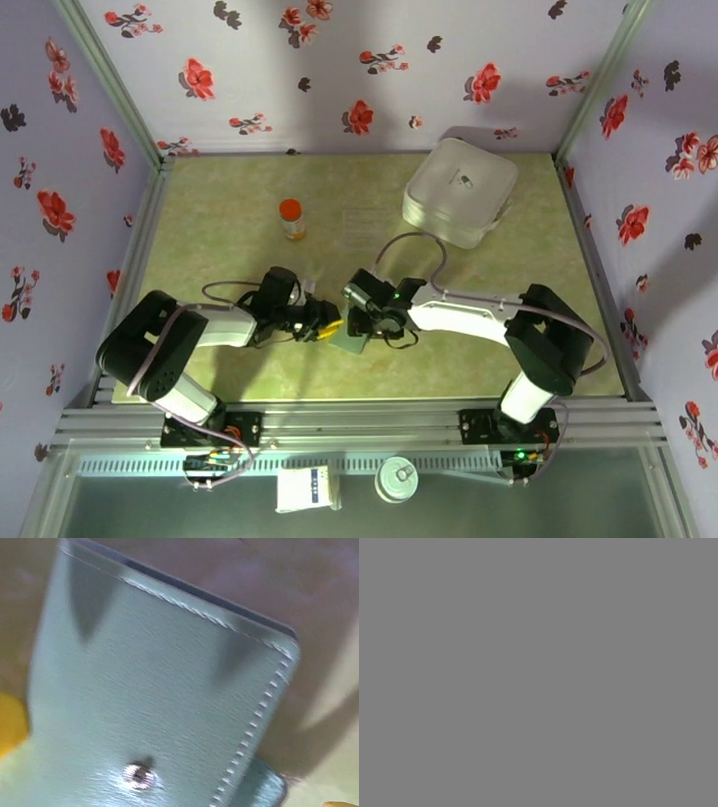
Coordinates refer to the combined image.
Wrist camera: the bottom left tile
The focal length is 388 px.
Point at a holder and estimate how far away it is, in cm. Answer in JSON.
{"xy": [153, 713], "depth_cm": 10.5}
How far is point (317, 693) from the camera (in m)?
0.115
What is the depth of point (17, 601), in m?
0.134
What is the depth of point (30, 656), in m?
0.137
